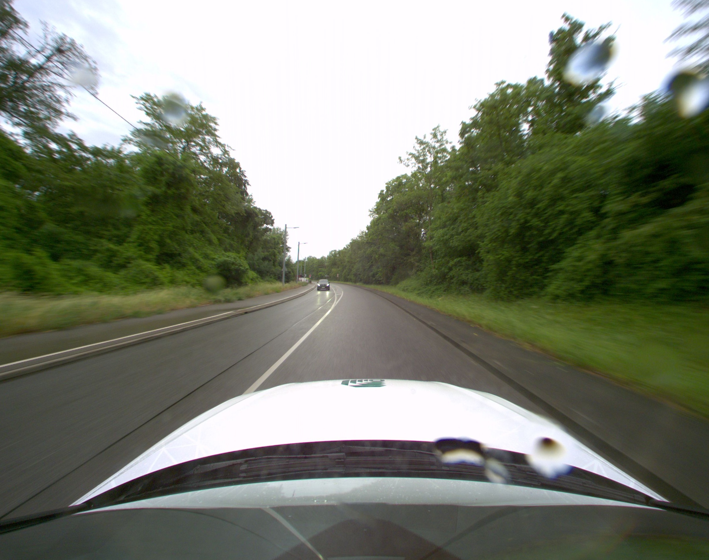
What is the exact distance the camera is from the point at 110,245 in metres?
14.9

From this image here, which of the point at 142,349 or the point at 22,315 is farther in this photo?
the point at 22,315

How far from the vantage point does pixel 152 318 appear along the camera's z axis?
9.54 metres

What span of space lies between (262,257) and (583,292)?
153 feet

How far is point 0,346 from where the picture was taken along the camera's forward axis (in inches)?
229

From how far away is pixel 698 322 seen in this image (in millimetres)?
5457

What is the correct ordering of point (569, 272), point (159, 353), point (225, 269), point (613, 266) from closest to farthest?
point (159, 353) < point (613, 266) < point (569, 272) < point (225, 269)

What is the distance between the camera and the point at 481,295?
632 inches

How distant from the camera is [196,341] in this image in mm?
6789

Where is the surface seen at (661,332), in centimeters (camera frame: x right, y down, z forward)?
(628, 111, 552)

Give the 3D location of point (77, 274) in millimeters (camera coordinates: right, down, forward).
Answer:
(-13793, -197, 12981)

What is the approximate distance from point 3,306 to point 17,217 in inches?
418

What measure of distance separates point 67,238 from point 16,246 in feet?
6.65

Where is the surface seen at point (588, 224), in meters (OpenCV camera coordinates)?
(8.78, -2.03, 10.17)

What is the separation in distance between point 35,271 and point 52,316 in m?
6.04

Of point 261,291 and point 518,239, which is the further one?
point 261,291

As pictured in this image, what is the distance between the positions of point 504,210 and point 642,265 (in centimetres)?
610

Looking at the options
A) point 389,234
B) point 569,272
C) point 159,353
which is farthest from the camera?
point 389,234

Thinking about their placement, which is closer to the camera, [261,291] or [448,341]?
[448,341]

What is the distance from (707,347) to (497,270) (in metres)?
9.01

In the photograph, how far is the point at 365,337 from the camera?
7.15 meters

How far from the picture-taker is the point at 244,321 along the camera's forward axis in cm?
1028

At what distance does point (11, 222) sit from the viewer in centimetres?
1235
